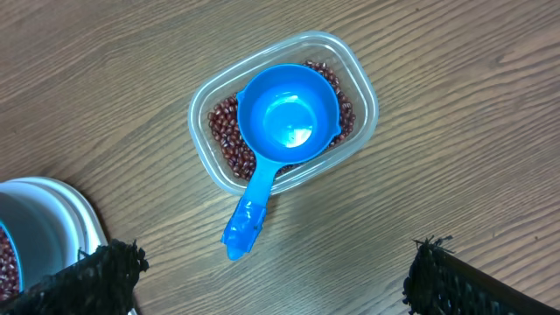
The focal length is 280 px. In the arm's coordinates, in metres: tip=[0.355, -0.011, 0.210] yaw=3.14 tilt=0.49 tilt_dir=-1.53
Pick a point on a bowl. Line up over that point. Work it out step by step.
Bowl: pixel (318, 46)
Going straight down, the gripper lands at: (282, 199)
Error right in the picture ~ 0.032 m
Error up in the picture ~ 0.144 m
Picture right, in the arm's axes = (cos(yaw), sin(yaw)) = (cos(3.14), sin(3.14)) = (-1.000, 0.002)
Picture up, in the arm's axes = (-sin(yaw), cos(yaw)) = (-0.002, -1.000)
Move = error right * picture right + error up * picture up = 0.032 * (-1.000, 0.002) + 0.144 * (-0.002, -1.000) = (-0.032, -0.144) m
Target = tip + move = (0.355, -0.011) + (-0.032, -0.144) = (0.323, -0.155) m
Distance to move = sqrt((-0.032)**2 + (-0.144)**2) = 0.148 m
Lined up already (within 0.02 m)? 0.148 >= 0.02, so no
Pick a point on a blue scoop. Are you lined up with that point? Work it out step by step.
Blue scoop: pixel (289, 112)
Going straight down, the gripper lands at: (282, 199)
Error right in the picture ~ 0.007 m
Error up in the picture ~ 0.086 m
Picture right, in the arm's axes = (cos(yaw), sin(yaw)) = (cos(3.14), sin(3.14)) = (-1.000, 0.002)
Picture up, in the arm's axes = (-sin(yaw), cos(yaw)) = (-0.002, -1.000)
Move = error right * picture right + error up * picture up = 0.007 * (-1.000, 0.002) + 0.086 * (-0.002, -1.000) = (-0.007, -0.086) m
Target = tip + move = (0.355, -0.011) + (-0.007, -0.086) = (0.348, -0.097) m
Distance to move = sqrt((-0.007)**2 + (-0.086)**2) = 0.086 m
Lined up (within 0.02 m)? 0.086 >= 0.02, so no
